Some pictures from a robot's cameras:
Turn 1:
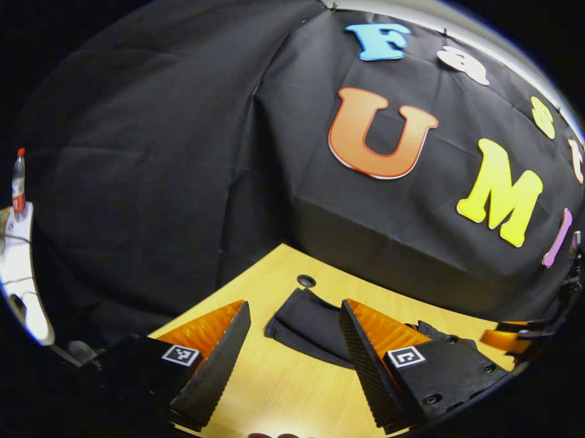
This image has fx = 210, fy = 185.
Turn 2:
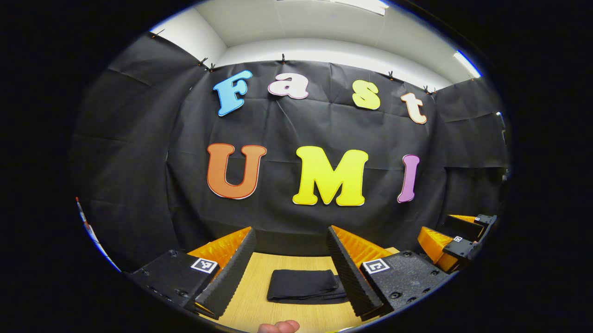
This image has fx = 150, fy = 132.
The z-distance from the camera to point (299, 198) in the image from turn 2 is 638 millimeters.
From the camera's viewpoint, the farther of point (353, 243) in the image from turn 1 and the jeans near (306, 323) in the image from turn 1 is point (353, 243) in the image from turn 1.
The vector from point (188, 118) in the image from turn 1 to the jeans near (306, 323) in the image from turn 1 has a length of 638 millimeters.
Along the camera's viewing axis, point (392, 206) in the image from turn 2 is 650 millimeters out.
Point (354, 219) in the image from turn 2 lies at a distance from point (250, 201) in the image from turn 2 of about 502 millimeters.
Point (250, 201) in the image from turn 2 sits 638 millimeters from the camera.
